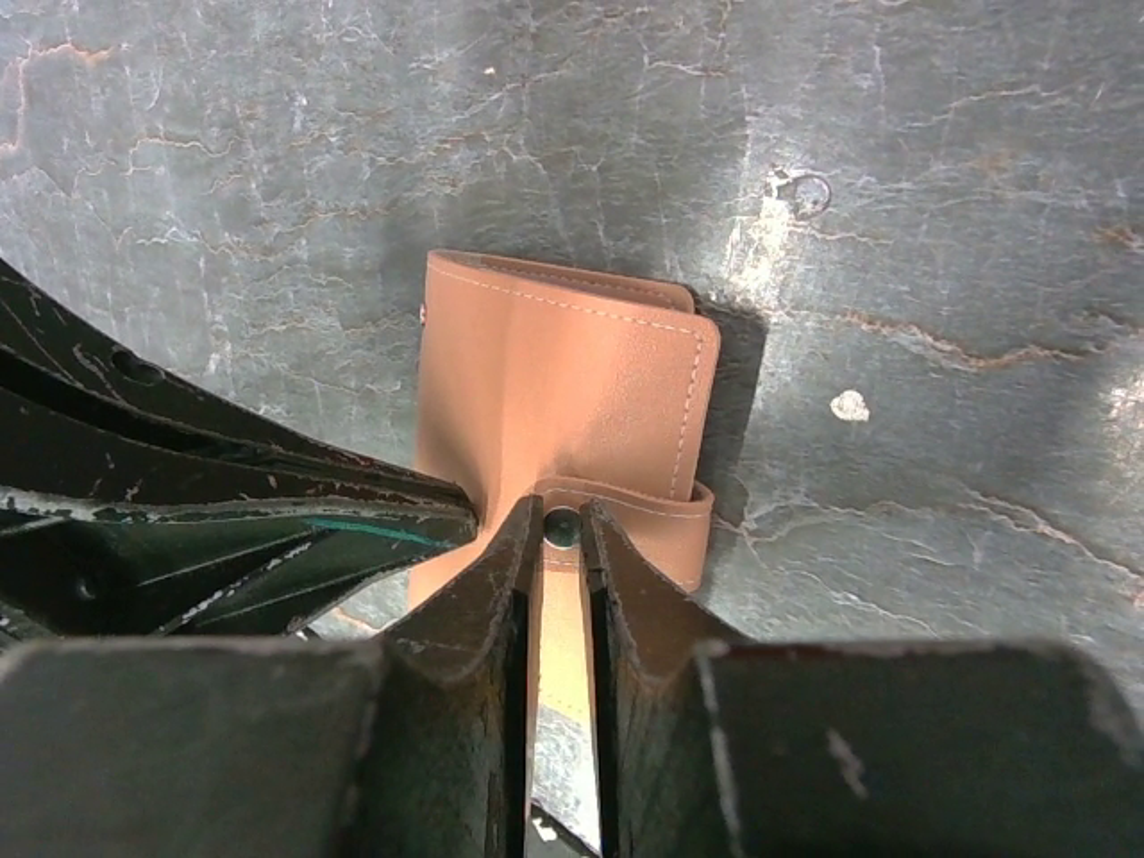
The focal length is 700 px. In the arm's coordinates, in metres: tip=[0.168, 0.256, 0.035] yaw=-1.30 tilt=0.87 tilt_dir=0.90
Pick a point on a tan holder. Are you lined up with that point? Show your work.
Tan holder: at (565, 376)
Where the gripper would land if lowered straight down: (621, 484)
Offset right in the picture: about -0.005 m
Offset up in the picture: about 0.027 m
Picture right, in the arm's axes = (cos(yaw), sin(yaw)) = (cos(-1.30), sin(-1.30)) = (0.267, -0.964)
Picture up, in the arm's axes = (-sin(yaw), cos(yaw)) = (0.964, 0.267)
Move = offset right * picture right + offset up * picture up = -0.005 * (0.267, -0.964) + 0.027 * (0.964, 0.267) = (0.025, 0.012) m
Goal = tip + move = (0.168, 0.256) + (0.025, 0.012) = (0.193, 0.268) m
Length of the move = sqrt(0.025^2 + 0.012^2) = 0.028 m
Lined up (within 0.02 m)? 0.028 >= 0.02, so no
